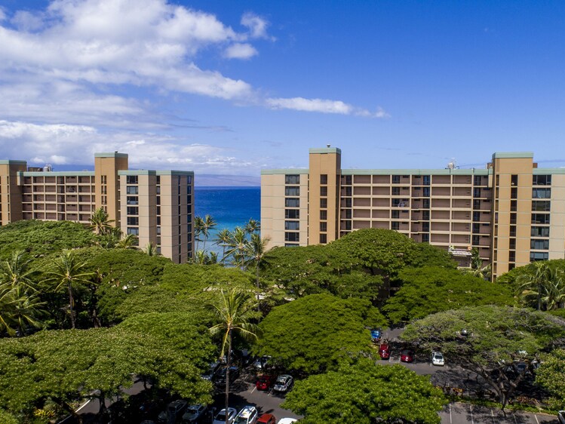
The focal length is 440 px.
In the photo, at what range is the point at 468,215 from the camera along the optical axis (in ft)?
261

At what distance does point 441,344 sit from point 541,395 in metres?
11.0

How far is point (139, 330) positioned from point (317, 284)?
90.8 feet

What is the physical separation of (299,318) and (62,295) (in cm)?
2791

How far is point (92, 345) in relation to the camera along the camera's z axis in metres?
30.5

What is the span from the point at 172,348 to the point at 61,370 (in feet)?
25.7

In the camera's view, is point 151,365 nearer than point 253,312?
Yes

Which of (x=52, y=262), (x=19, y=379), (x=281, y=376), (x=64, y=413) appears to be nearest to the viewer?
(x=19, y=379)

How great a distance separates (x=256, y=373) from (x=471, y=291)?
88.6ft

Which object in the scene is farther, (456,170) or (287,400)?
(456,170)

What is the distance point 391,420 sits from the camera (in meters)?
28.2

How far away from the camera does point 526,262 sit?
7320cm

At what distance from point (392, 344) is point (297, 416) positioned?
882 inches

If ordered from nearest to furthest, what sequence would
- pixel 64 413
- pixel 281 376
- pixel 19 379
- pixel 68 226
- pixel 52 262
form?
pixel 19 379 < pixel 64 413 < pixel 281 376 < pixel 52 262 < pixel 68 226

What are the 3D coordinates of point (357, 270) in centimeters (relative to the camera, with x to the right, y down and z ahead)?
(1069, 832, 6211)

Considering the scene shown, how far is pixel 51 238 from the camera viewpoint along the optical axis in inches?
2697

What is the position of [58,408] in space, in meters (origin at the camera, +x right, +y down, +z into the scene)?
(-16.63, 14.58, 32.00)

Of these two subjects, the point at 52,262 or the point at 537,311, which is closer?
the point at 537,311

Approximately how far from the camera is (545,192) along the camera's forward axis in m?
72.3

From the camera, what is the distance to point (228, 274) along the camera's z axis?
51701mm

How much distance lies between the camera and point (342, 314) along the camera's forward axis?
42.9 meters

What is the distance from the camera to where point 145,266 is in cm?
5329

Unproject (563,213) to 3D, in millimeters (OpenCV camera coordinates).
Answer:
(45695, 326, 71863)
